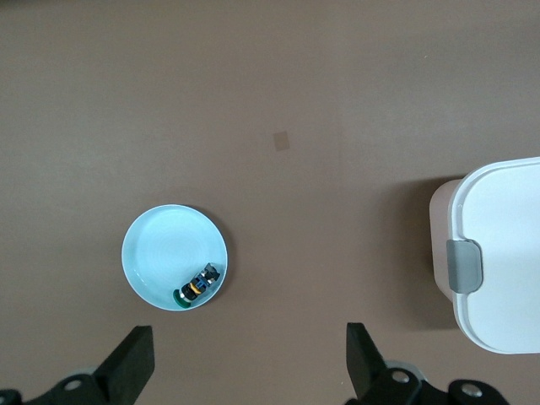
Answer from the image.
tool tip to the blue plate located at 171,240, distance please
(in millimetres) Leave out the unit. 438
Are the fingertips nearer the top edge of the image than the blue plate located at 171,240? no
